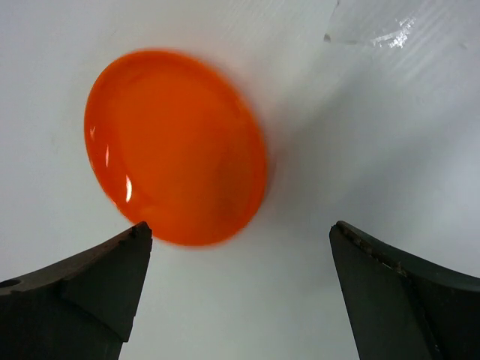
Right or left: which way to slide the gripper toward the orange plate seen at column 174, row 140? left
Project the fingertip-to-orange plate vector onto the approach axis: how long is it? about 91 mm
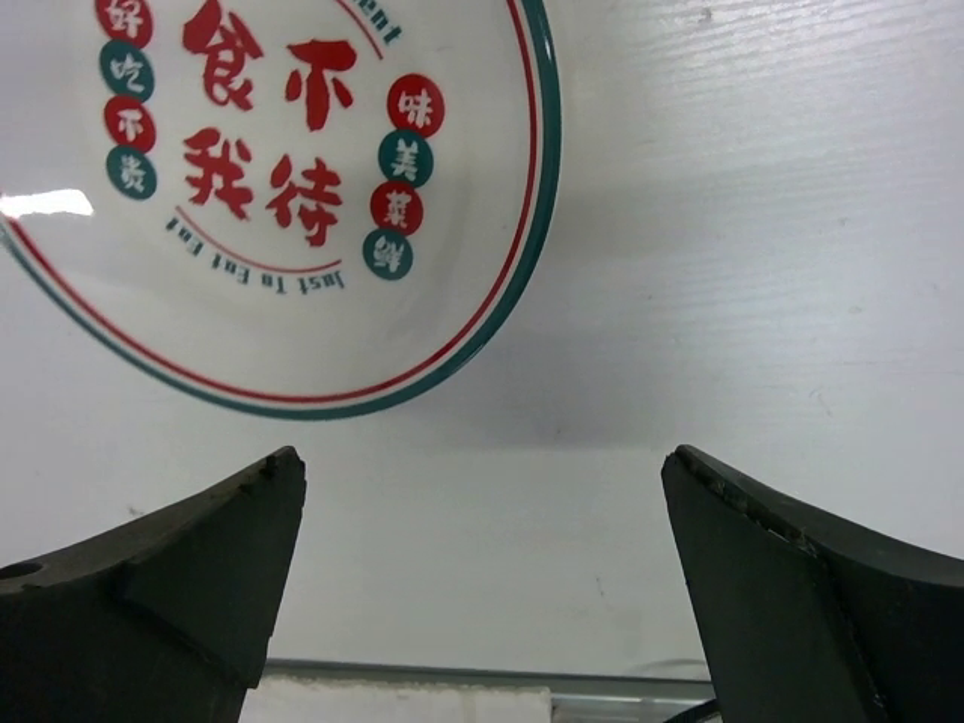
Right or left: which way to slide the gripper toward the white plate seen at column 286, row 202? left
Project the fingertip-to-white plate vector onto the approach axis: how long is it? about 103 mm
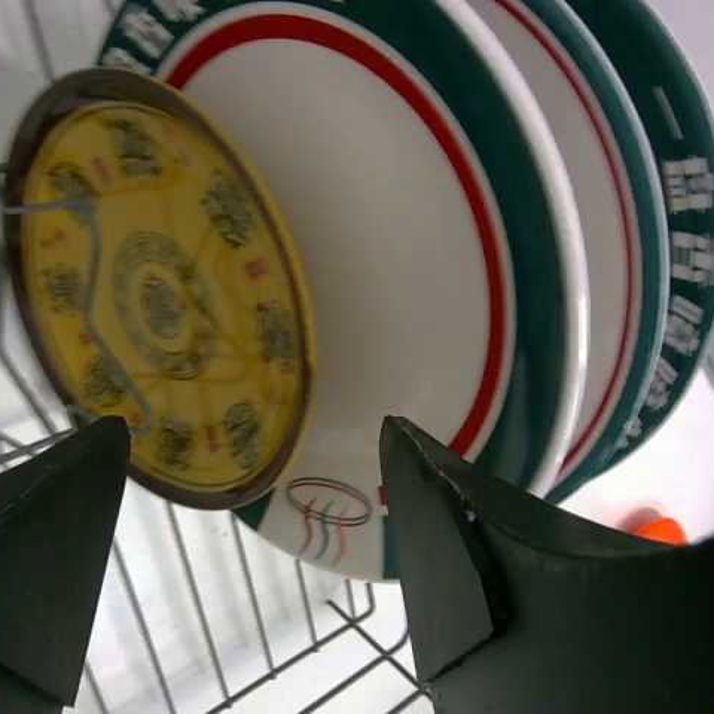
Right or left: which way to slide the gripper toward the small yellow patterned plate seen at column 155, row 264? left
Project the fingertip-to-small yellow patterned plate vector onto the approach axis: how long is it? about 69 mm
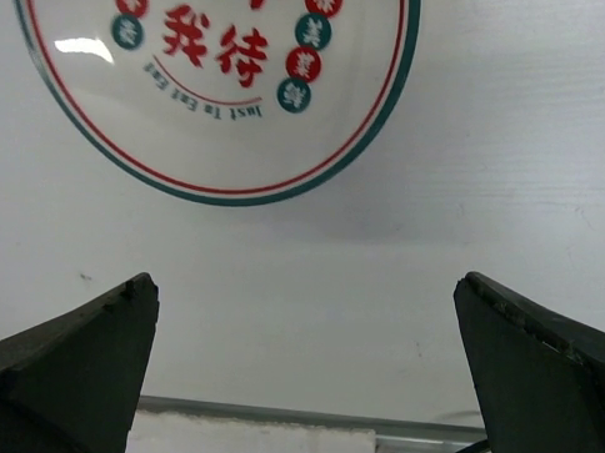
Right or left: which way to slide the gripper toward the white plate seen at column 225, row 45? left
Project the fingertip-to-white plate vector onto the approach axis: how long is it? about 153 mm
